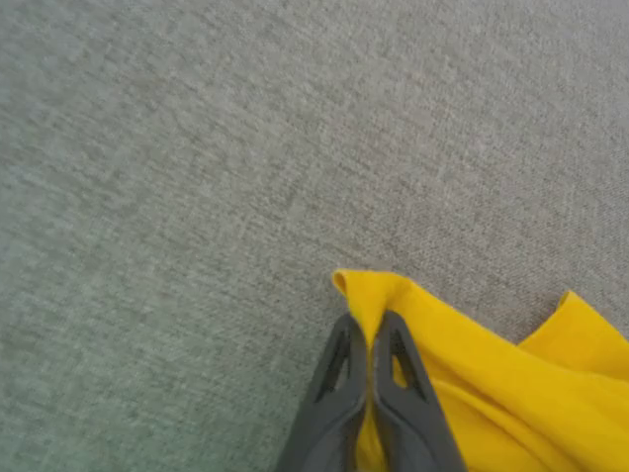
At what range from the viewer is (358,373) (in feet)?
0.261

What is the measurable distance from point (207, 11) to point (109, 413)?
89mm

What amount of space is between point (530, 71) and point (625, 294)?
0.080m

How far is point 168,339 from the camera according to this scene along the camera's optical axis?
0.320 ft

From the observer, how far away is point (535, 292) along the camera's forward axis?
13.0 cm

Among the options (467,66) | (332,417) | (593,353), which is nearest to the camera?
(332,417)

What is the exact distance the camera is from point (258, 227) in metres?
0.108

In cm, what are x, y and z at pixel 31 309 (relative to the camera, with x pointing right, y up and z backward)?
(-5.0, -1.3, -9.3)

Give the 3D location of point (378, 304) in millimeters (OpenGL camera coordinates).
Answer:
(12, -13, -93)

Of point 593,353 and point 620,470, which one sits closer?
point 620,470

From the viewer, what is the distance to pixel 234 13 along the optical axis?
122 mm

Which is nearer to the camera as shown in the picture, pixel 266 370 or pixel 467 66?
pixel 266 370

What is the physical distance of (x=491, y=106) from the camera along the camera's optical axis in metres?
0.145

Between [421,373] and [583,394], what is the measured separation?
0.042 meters

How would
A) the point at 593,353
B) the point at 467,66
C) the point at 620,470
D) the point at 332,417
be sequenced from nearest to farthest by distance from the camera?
the point at 332,417, the point at 620,470, the point at 593,353, the point at 467,66

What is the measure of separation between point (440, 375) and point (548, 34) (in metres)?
0.142

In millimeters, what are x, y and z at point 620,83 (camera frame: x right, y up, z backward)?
(122, 62, -182)

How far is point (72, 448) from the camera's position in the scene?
89mm

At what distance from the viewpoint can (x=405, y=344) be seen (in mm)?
84

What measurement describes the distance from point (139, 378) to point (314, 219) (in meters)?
0.048

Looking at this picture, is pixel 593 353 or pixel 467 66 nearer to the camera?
pixel 593 353

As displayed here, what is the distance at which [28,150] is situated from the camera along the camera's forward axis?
9.9 centimetres
